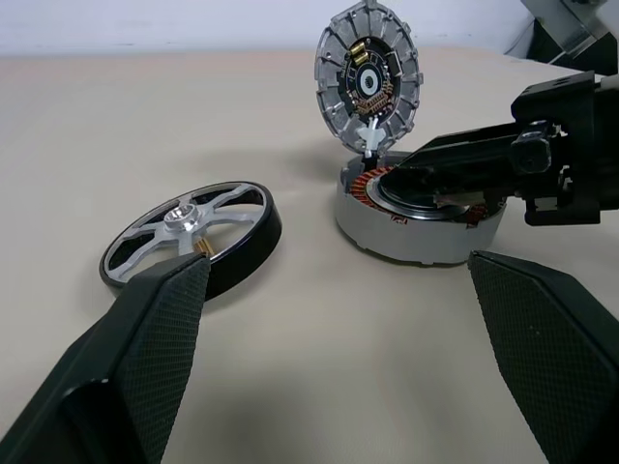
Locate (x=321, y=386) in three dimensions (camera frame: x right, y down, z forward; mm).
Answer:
(5, 56, 140)

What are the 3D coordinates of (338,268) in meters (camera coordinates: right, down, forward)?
(0.016, 0.017, 0.200)

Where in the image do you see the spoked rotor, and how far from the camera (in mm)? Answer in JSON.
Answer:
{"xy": [189, 238], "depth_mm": 172}

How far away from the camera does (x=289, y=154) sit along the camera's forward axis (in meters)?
0.316

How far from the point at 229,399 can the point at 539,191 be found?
15.3 centimetres

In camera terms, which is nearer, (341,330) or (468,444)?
(468,444)

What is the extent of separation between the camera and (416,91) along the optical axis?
26.6cm

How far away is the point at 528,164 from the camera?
135 millimetres

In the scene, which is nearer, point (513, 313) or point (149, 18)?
point (513, 313)

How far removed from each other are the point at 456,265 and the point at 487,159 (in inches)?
2.35

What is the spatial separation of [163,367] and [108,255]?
13.0 cm

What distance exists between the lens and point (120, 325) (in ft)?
0.208

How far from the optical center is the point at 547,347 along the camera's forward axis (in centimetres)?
6.9

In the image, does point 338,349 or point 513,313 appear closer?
point 513,313

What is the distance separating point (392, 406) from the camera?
13.3 cm

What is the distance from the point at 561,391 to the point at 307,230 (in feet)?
0.560

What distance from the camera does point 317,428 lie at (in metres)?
0.126

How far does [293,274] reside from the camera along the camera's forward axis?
7.68 inches
